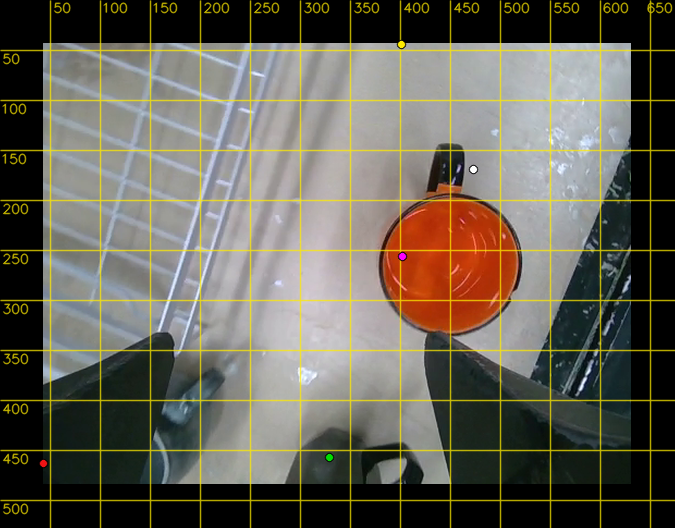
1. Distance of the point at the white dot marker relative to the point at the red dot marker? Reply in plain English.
Roughly 33.0 cm.
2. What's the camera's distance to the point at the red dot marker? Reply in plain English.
I'd say 7.5 cm.
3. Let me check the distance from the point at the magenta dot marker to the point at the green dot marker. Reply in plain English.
Roughly 16.4 cm.
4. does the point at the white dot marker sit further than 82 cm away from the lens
No.
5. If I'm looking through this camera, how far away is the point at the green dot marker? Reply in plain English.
I'd estimate 31.3 cm.
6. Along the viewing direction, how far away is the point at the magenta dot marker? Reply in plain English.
34.5 cm or so.
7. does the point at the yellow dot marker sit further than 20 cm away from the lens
Yes.
